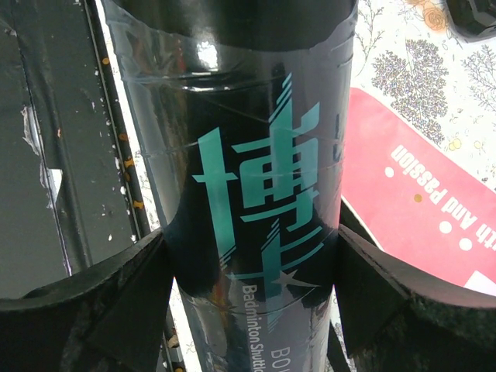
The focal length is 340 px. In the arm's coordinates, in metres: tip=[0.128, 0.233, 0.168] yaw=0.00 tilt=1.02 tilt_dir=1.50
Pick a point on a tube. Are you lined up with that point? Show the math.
Tube: pixel (235, 66)
Going straight down, the gripper lands at: (252, 230)
Error right in the picture ≈ -0.013 m
Error up in the picture ≈ 0.034 m
Picture right, in the arm's axes = (cos(yaw), sin(yaw)) = (cos(0.00), sin(0.00)) = (1.000, 0.000)
Picture up, in the arm's axes = (-sin(yaw), cos(yaw)) = (0.000, 1.000)
Move = error right * picture right + error up * picture up = -0.013 * (1.000, 0.000) + 0.034 * (0.000, 1.000) = (-0.013, 0.034) m
Target = tip + move = (0.128, 0.233) + (-0.013, 0.034) = (0.115, 0.267) m
Distance to move = sqrt((-0.013)^2 + 0.034^2) = 0.036 m
Lined up (within 0.02 m)? 0.036 >= 0.02, so no
